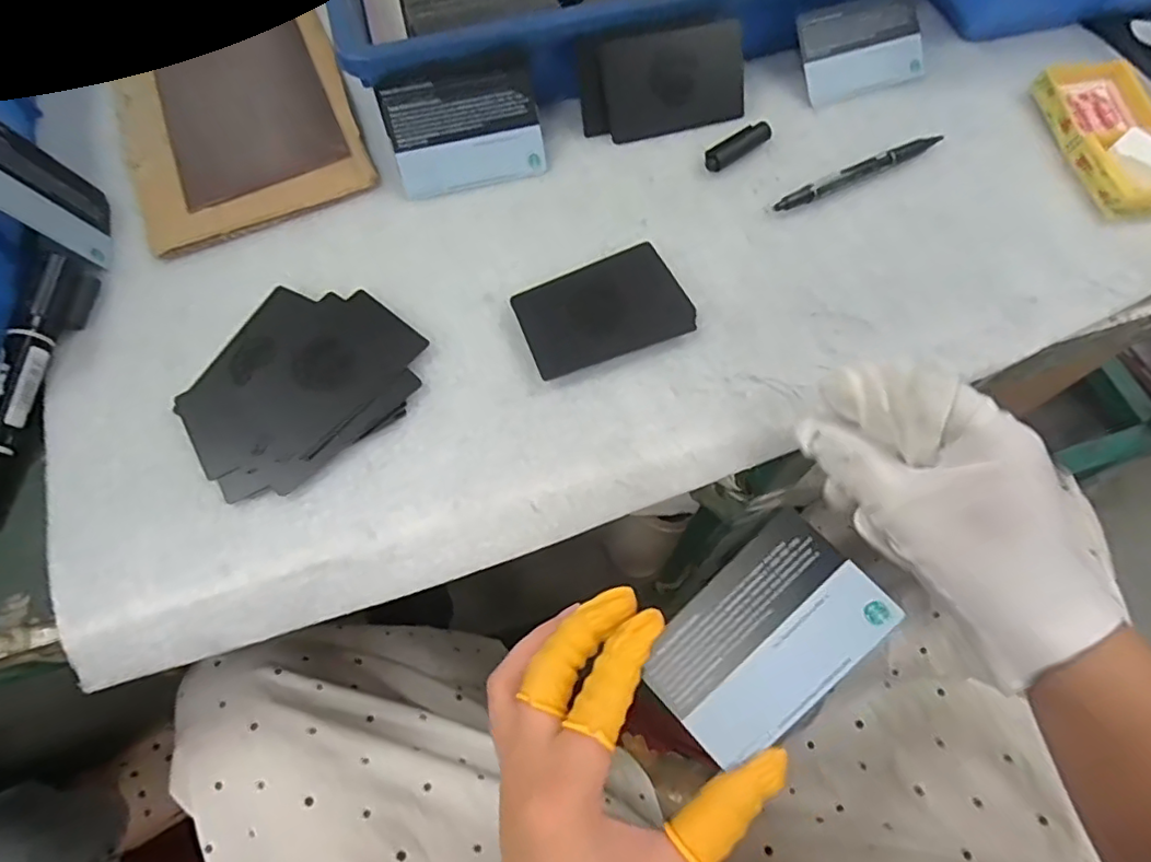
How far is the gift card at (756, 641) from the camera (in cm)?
23.2
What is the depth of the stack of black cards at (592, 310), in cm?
33.6
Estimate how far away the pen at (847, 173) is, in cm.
37.2
